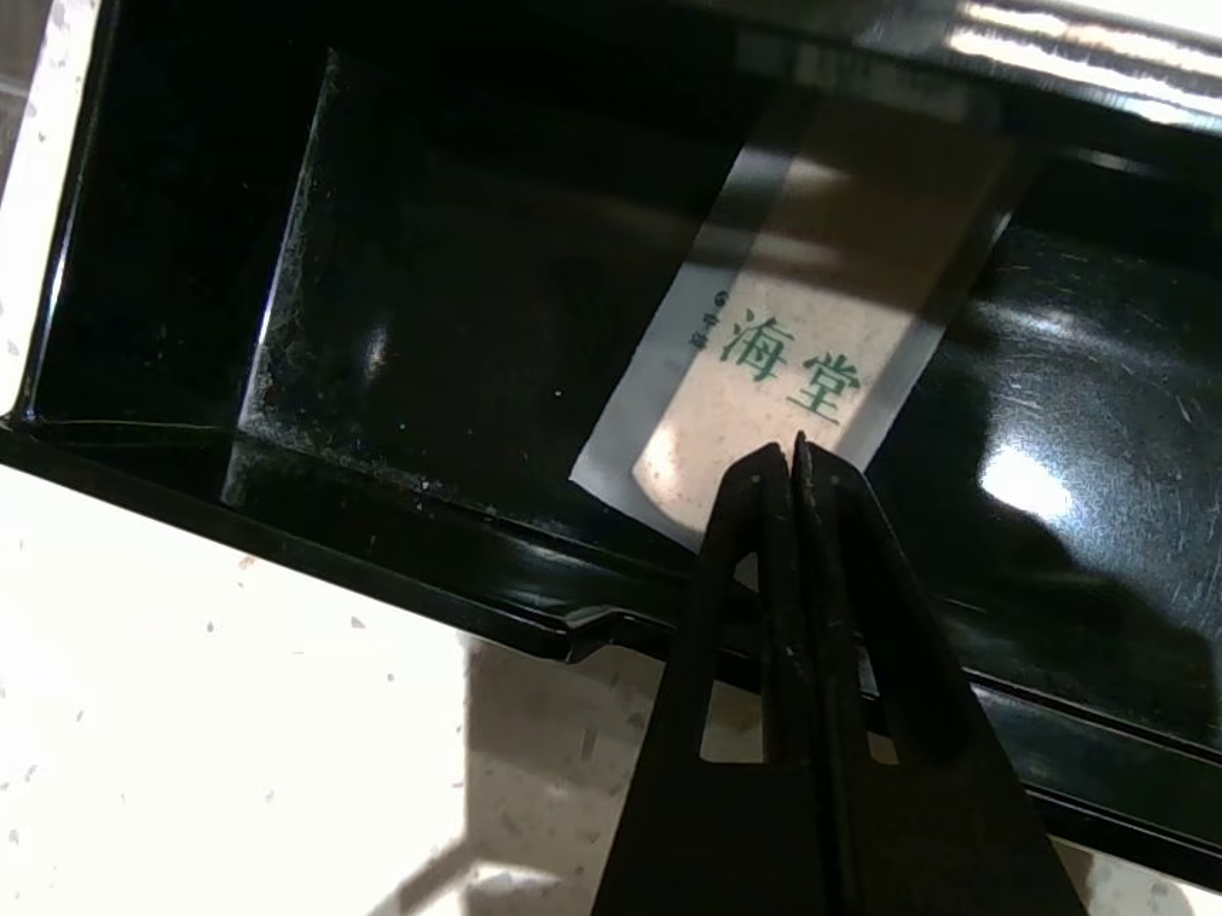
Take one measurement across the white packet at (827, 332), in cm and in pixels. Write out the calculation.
True size ≈ 3.6 cm
Edges: (688, 258), (915, 379)
Size in pixels = √((915 - 688)² + (379 - 258)²) = 257 px
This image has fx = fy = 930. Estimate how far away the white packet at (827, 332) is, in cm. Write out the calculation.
Distance from the camera = focal length × true size / size in pixels = 930 × 3.6 / 257 = 13.0 cm
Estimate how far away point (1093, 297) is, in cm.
13.7
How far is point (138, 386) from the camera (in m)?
0.139
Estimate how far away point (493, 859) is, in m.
0.160
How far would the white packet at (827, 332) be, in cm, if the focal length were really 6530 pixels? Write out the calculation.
Distance from the camera = focal length × true size / size in pixels = 6530 × 3.6 / 257 = 91.5 cm
